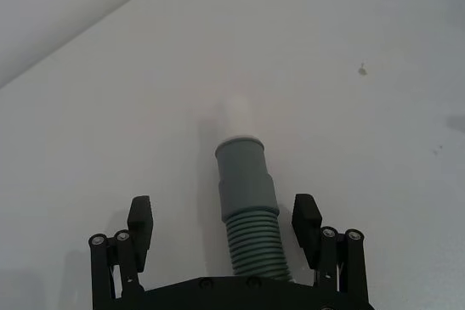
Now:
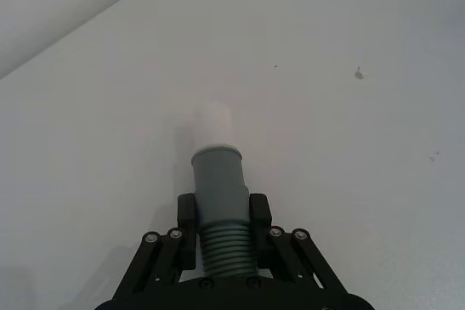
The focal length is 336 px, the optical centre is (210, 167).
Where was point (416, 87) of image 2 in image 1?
[418, 82]
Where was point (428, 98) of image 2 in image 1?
[430, 92]
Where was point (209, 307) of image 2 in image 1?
on the gripper
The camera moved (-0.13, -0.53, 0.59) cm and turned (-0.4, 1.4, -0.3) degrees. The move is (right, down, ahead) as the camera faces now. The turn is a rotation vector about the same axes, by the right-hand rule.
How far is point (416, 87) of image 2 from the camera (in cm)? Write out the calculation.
In image 1: (418, 82)
Lens distortion: small
With the camera's turn undone = (418, 82) rotated by (0.4, -1.4, 0.3) degrees = (408, 82)
Shift in x = 408 - 416 = -8 px, too small to triangulate
Depth by eye ~ 20.2 cm
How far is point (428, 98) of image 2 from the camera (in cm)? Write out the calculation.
In image 1: (430, 92)
Lens distortion: small
With the camera's turn undone = (430, 92) rotated by (0.4, -1.4, 0.3) degrees = (419, 92)
Shift in x = 419 - 428 = -9 px, too small to triangulate
Depth by eye ~ 19.8 cm
